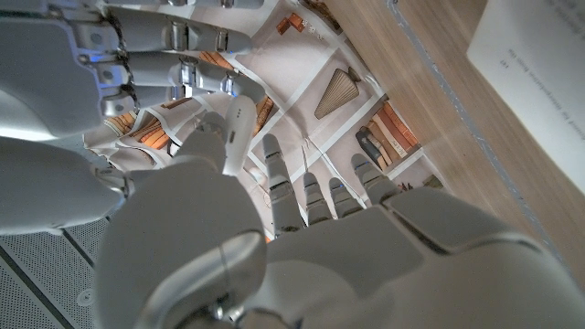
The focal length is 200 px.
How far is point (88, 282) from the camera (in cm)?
104.5
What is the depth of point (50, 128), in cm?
10.5
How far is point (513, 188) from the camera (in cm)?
24.3
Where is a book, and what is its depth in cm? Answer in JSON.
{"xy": [388, 110], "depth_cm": 49.6}
